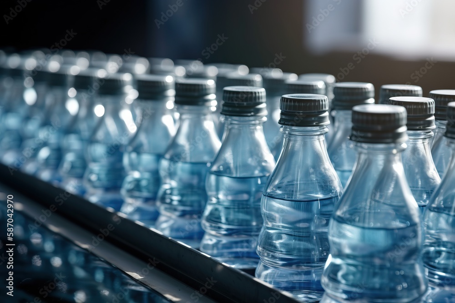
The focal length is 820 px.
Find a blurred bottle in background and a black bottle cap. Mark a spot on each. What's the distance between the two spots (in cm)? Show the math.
Blurred bottle in background: at (238, 180), depth ≈ 59.8 cm
Black bottle cap: at (379, 123), depth ≈ 45.6 cm
Gap across the image ≈ 8.4 cm
Depth gap = 59.8 - 45.6 = 14.2 cm
Distance = √(gap across the image² + depth gap²) = √(8.4² + 14.2²) = 16.5 cm
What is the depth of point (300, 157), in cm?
53.7
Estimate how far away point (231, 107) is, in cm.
56.7
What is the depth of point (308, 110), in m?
0.509
